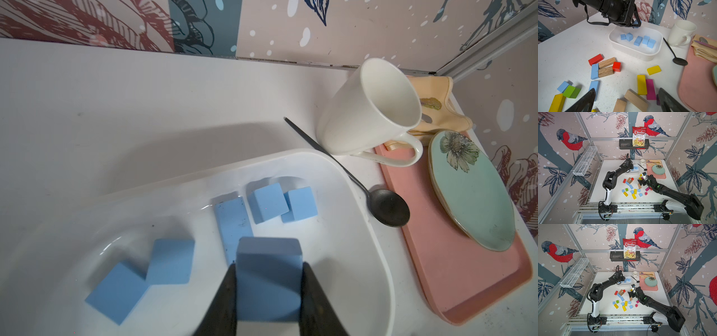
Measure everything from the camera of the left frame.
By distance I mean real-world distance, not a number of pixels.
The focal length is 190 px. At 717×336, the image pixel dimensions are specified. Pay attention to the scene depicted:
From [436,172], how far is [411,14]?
262 mm

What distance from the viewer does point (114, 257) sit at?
15.7cm

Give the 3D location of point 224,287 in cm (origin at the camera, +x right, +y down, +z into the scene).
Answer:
(-1.7, 4.6, 7.5)

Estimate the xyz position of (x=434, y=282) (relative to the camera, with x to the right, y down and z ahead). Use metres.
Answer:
(0.229, 0.152, 0.258)

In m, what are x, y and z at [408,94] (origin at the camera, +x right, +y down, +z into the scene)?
(0.160, -0.075, 0.214)

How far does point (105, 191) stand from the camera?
172mm

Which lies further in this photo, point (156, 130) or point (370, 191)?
point (370, 191)

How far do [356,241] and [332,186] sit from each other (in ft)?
0.182

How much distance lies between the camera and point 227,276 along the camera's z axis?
8.2 centimetres

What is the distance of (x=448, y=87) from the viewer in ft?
1.321

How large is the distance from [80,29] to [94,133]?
0.130 meters

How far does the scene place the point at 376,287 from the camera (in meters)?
0.174

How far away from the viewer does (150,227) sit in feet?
0.560

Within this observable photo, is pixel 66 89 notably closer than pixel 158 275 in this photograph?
No

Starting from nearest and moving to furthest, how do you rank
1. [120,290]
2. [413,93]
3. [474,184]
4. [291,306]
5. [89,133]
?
[291,306], [120,290], [89,133], [413,93], [474,184]

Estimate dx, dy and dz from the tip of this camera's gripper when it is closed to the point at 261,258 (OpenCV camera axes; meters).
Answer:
(-0.003, -0.013, -0.015)

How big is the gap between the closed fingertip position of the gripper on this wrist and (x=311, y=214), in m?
0.112

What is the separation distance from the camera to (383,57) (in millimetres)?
413

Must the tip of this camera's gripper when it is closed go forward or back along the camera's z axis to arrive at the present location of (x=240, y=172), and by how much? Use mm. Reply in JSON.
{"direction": "forward", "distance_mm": 67}

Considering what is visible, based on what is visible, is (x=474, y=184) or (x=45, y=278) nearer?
(x=45, y=278)

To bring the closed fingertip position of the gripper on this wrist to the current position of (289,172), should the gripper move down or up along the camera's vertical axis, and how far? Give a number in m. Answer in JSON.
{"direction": "up", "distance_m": 0.043}

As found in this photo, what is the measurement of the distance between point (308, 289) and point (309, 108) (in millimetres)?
254

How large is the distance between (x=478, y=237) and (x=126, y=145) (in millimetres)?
503

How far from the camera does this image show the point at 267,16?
0.877ft

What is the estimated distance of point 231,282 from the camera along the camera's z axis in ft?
0.257

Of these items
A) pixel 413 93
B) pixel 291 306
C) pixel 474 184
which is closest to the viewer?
pixel 291 306

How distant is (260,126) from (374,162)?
0.192m
